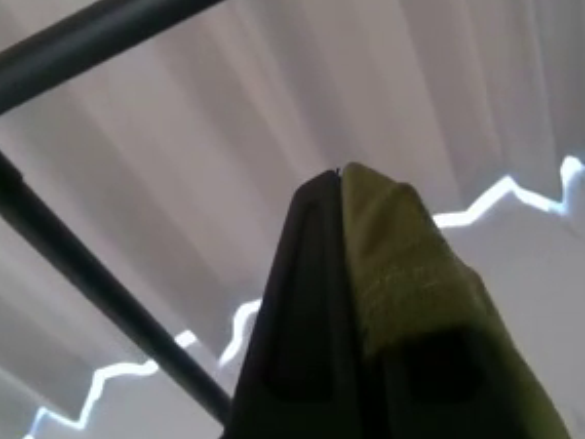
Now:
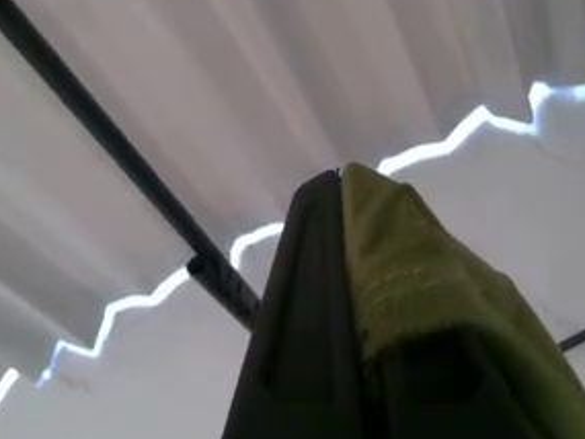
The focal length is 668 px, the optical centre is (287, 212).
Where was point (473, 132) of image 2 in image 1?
[496, 204]
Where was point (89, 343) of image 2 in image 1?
[74, 414]
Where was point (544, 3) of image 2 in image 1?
out of view
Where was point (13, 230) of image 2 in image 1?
out of view
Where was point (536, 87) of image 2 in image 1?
[569, 162]
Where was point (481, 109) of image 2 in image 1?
[507, 180]
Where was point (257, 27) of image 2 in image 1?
[283, 97]
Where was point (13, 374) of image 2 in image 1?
out of view
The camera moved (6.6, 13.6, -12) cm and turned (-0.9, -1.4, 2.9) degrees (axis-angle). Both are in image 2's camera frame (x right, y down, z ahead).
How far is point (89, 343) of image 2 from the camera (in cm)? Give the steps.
Match in image 1: (74, 414)
Lens distortion: small
Corrected for the turn = (74, 414) rotated by (0.9, 1.4, -2.9) degrees = (103, 411)
Shift in y = 411 − 343 = 68 px
Pixels from centre = 411 − 212 = 199 px
Depth = (focal length × move down − pixels from centre × move ahead) ÷ shift = (668 × 13.6 − 199 × (-12)) ÷ 68 = (9084.8 − (-2388)) ÷ 68 = 11472.8 ÷ 68 = 168.7 cm
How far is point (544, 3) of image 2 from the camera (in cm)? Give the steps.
Match in image 1: out of view, so can't triangulate
Depth by eye ≈ 138.8 cm
